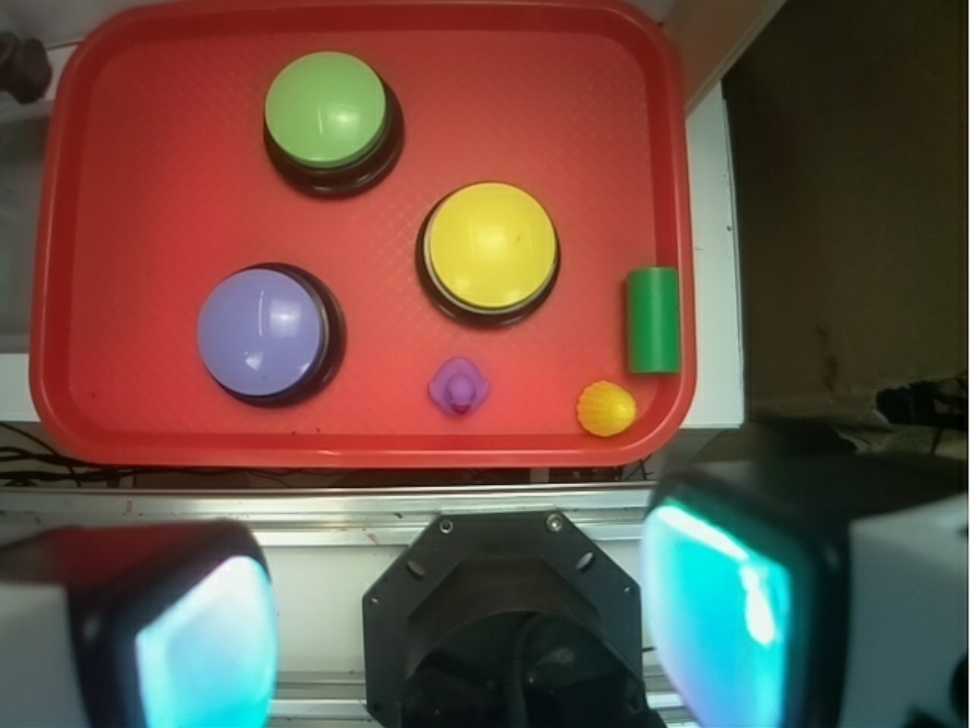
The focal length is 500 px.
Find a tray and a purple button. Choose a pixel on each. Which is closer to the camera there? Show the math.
Tray: at (153, 433), depth ≈ 30.0 cm
Purple button: at (261, 332), depth ≈ 27.3 cm
Depths: 27.3 < 30.0
Answer: purple button
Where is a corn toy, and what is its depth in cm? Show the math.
Pixel: (607, 407)
Opposite edges: (576, 409), (637, 409)
Apparent span = 637 − 576 = 61 px
Real span ≈ 3.6 cm
Depth = focal length × real span ÷ apparent span = 500 × 3.6 ÷ 61 = 29.5 cm
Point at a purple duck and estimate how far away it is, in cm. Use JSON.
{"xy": [458, 387], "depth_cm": 28.5}
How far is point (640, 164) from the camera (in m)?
0.319
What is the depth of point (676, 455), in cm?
30.9
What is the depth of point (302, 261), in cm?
30.9
